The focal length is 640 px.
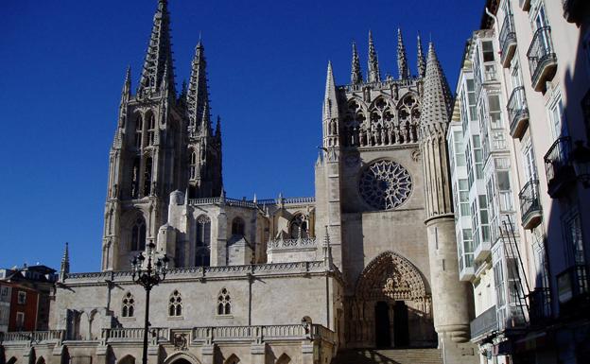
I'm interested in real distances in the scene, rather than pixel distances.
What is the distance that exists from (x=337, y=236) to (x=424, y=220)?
5751mm

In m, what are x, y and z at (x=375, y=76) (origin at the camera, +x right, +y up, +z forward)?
(8.10, 10.61, 64.06)

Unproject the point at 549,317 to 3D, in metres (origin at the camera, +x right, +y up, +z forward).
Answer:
(6.23, -3.30, 15.62)

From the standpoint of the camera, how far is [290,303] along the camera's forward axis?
120 ft

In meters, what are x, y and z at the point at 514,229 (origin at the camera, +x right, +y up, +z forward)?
(6.58, -1.42, 19.14)

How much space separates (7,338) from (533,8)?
1408 inches

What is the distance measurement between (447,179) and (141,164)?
32.7 metres

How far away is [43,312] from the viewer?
196ft

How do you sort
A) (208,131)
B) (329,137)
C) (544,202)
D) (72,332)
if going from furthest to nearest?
1. (208,131)
2. (329,137)
3. (72,332)
4. (544,202)

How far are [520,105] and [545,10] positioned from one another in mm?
3301

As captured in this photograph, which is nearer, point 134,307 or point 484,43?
point 484,43

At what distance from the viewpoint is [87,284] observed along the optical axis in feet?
132

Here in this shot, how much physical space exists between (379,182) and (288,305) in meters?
12.2

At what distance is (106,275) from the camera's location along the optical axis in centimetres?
4016

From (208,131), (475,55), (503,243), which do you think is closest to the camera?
(503,243)

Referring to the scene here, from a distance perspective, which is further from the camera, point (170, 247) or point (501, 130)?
point (170, 247)

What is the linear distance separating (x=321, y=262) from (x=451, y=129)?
11730 mm

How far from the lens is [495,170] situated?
65.7 feet

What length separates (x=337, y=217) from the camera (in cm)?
4262

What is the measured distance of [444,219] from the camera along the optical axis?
116 feet

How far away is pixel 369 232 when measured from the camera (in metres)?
42.6

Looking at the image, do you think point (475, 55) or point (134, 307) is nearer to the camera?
point (475, 55)

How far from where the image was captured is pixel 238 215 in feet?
175
